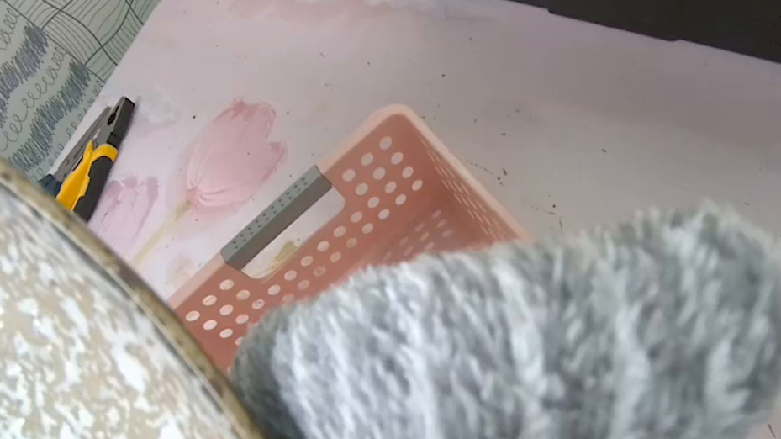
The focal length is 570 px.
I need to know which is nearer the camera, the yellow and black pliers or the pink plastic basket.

pink plastic basket

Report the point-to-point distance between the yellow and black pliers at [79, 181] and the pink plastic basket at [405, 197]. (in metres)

0.381

